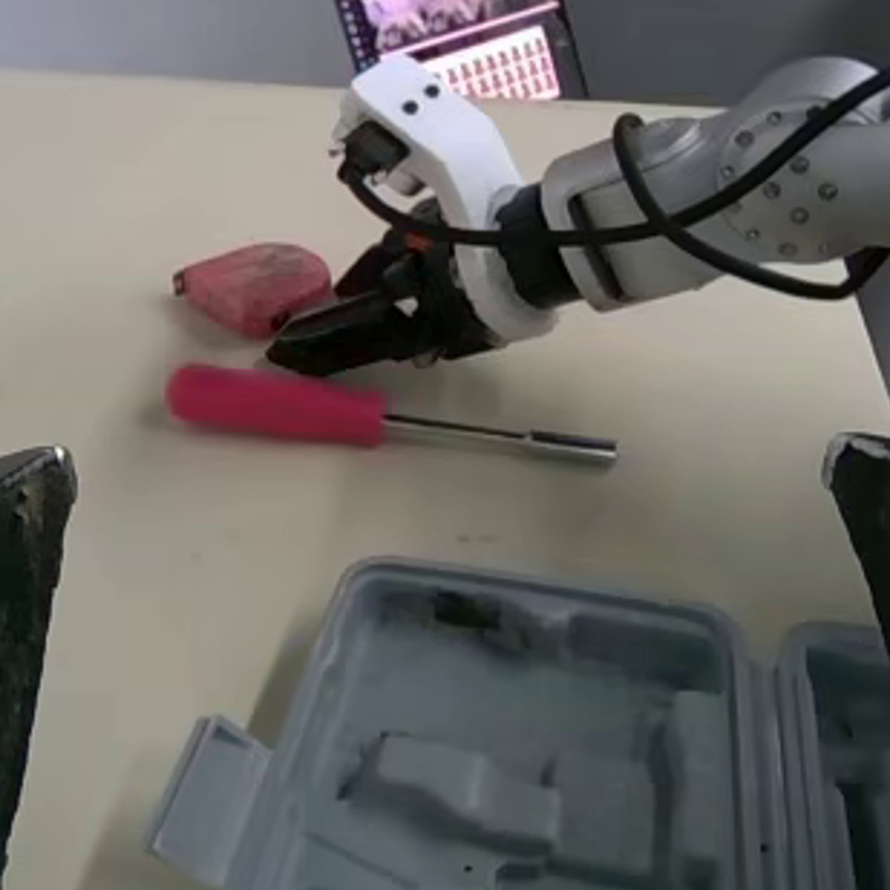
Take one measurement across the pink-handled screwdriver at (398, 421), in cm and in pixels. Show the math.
Real size ≈ 17.1 cm
Edges: (167, 391), (618, 450)
Size in the image = √((618 − 167)² + (450 − 391)²) = 455 px
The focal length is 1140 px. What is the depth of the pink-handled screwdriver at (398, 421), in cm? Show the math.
Distance = focal length × real size ÷ size in the image = 1140 × 17.1 ÷ 455 = 42.8 cm
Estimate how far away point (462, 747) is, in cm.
29.5
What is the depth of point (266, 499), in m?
0.400
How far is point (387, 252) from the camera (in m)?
0.437
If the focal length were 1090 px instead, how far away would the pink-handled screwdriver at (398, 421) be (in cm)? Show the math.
Distance = focal length × real size ÷ size in the image = 1090 × 17.1 ÷ 455 = 41.0 cm
